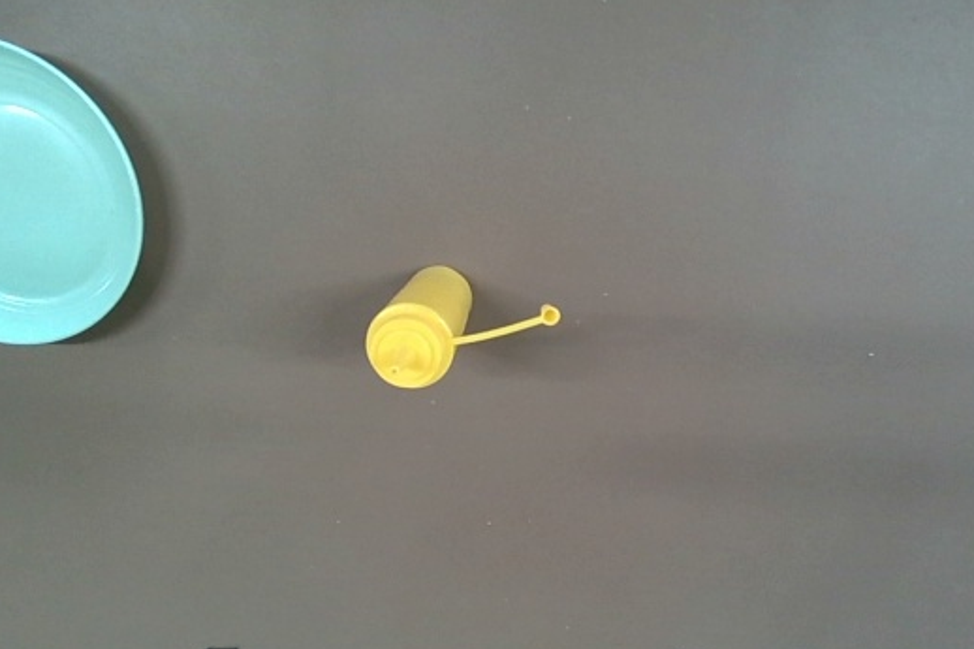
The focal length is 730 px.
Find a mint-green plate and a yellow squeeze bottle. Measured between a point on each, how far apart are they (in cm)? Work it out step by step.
Mint-green plate: pixel (23, 204), depth ~ 50.0 cm
Yellow squeeze bottle: pixel (416, 335), depth ~ 38.1 cm
Gap across the image ~ 30.7 cm
Depth gap = 50.0 - 38.1 = 11.9 cm
Distance = sqrt(gap across the image**2 + depth gap**2) = sqrt(30.7**2 + 11.9**2) = 32.9 cm
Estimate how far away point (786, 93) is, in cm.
47.1
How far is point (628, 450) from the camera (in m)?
0.558
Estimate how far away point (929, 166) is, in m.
0.485
